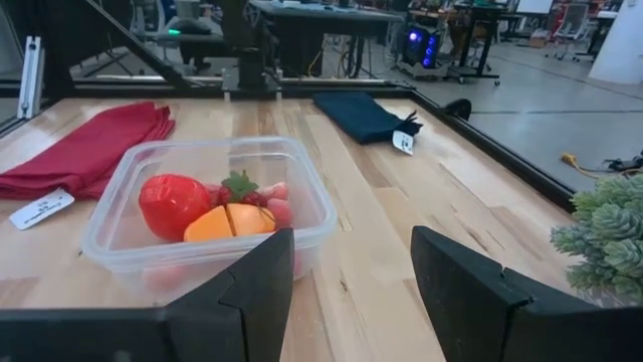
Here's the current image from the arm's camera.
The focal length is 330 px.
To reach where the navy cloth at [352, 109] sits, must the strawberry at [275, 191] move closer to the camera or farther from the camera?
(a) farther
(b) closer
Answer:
(a)
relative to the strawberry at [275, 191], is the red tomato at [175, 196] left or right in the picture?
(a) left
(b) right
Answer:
(a)
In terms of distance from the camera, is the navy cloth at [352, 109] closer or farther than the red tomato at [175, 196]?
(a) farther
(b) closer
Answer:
(a)
